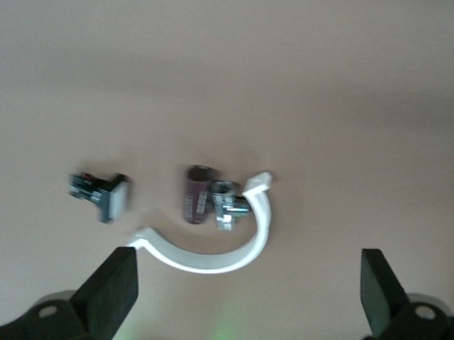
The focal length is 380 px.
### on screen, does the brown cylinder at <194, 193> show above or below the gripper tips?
Above.

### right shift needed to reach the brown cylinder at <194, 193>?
nope

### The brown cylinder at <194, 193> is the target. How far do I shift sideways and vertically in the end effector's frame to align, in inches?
Left 2.9 inches, down 1.2 inches.

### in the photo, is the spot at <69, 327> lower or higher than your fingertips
Lower.

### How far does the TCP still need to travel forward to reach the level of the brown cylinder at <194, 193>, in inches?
Approx. 9.4 inches.

